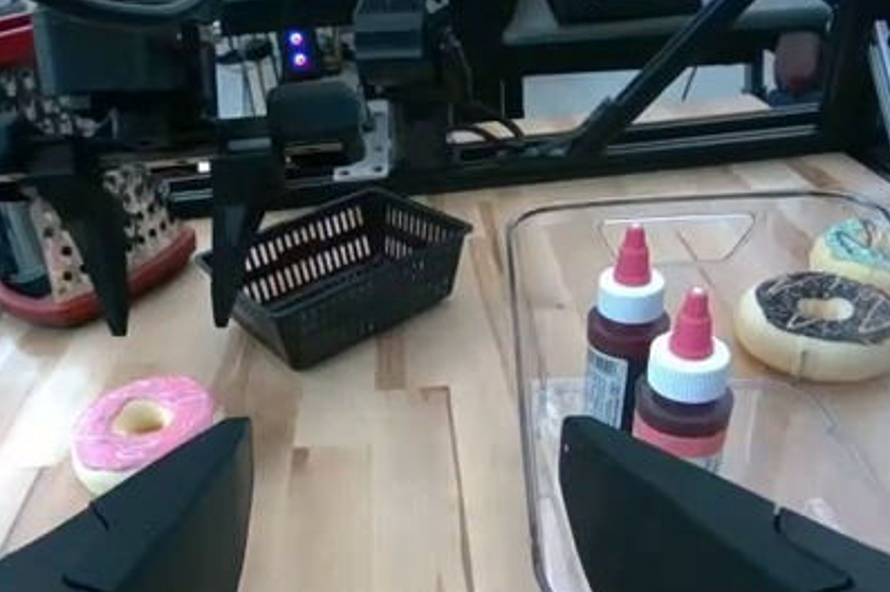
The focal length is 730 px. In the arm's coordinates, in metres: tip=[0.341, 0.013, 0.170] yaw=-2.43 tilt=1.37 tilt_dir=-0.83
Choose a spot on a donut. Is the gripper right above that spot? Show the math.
Donut: pixel (819, 321)
Where the gripper would land: below the image
Gap right in the image: about 0.222 m
Gap up in the image: about 0.243 m
Image right, in the arm's axes = (cos(yaw), sin(yaw)) = (cos(-2.43), sin(-2.43)) = (-0.757, -0.653)
Image up, in the arm's axes = (-sin(yaw), cos(yaw)) = (0.653, -0.757)
Move = gap right * image right + gap up * image up = 0.222 * (-0.757, -0.653) + 0.243 * (0.653, -0.757) = (-0.009, -0.329) m
New position = tip + move = (0.341, 0.013) + (-0.009, -0.329) = (0.332, -0.316) m
Length of the move = sqrt((-0.009)^2 + (-0.329)^2) = 0.329 m
Lined up (within 0.02 m)? 0.329 >= 0.02, so no
